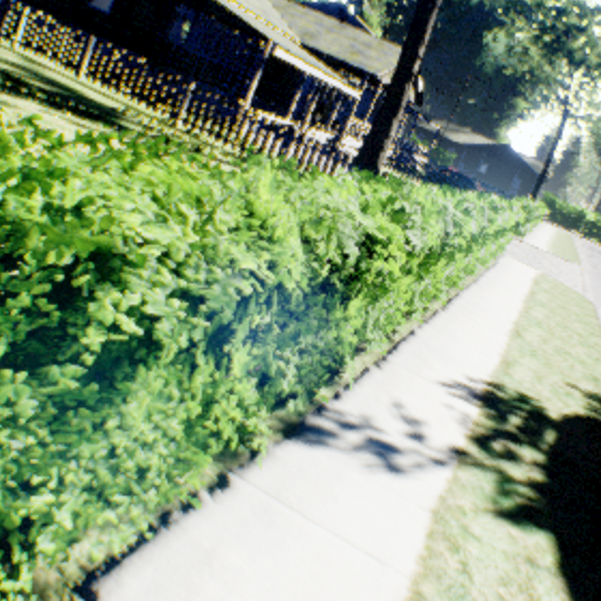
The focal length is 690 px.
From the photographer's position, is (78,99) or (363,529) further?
(78,99)

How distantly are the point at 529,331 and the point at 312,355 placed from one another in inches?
327

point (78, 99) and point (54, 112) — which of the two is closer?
point (54, 112)

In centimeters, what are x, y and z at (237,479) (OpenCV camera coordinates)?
(-35, 107, 430)

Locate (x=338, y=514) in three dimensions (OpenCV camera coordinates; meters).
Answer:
(0.26, 1.31, 4.34)

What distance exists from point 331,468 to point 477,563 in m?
1.14

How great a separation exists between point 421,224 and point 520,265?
1626 centimetres

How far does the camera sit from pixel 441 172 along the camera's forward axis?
44.5m

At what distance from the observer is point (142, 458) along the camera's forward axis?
3.02m

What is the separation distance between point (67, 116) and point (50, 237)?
44.2ft

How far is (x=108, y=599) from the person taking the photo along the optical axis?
3.14 meters

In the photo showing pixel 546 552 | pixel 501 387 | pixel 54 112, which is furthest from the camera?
pixel 54 112

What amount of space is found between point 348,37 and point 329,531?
36078mm

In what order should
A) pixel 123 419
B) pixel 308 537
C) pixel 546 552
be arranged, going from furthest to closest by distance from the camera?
pixel 546 552
pixel 308 537
pixel 123 419

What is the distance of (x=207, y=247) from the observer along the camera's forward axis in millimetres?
2968

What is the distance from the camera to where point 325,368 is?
5.75m

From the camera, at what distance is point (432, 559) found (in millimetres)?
4250

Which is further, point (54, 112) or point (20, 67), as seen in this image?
point (20, 67)

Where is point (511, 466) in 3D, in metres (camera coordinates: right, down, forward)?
(1.91, 1.47, 6.01)

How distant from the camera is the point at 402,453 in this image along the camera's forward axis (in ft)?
17.9

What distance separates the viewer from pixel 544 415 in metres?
7.75

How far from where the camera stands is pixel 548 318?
14008mm

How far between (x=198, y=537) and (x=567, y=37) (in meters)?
58.5
